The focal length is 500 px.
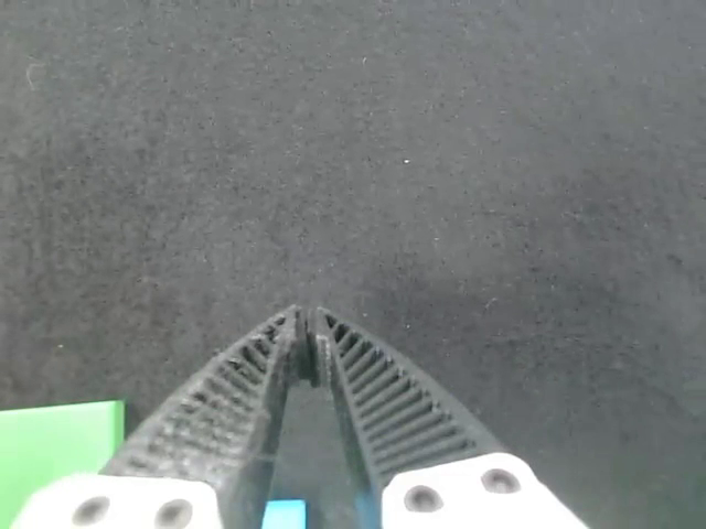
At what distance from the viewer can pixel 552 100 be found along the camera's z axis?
0.194 metres

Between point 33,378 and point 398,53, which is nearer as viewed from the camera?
point 33,378

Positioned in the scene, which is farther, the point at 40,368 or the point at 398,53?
the point at 398,53

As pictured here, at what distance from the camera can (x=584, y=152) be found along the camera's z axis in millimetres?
188

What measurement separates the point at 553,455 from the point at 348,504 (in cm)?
6.6

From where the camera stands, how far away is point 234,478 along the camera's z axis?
0.079 metres

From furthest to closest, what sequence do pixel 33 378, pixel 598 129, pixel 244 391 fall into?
1. pixel 598 129
2. pixel 33 378
3. pixel 244 391

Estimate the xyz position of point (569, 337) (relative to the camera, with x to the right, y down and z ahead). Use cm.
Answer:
(7.5, 2.7, 16.9)

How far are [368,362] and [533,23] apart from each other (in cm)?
16.7

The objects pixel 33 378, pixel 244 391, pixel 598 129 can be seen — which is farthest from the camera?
pixel 598 129

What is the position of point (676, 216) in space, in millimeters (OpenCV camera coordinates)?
(119, -15, 182)

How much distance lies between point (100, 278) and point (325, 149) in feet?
0.301

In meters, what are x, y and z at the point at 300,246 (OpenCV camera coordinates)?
(-0.016, -0.004, 0.177)

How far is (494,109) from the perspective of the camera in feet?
0.633

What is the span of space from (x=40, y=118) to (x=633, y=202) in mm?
223

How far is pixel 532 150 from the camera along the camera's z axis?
188mm

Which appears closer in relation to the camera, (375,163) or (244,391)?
(244,391)

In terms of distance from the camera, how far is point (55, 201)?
181 mm

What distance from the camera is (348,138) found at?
189 mm

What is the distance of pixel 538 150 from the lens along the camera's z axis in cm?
18.8

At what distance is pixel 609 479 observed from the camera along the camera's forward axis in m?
0.157

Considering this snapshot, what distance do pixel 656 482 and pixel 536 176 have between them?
108 millimetres

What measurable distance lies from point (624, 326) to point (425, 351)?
68 millimetres
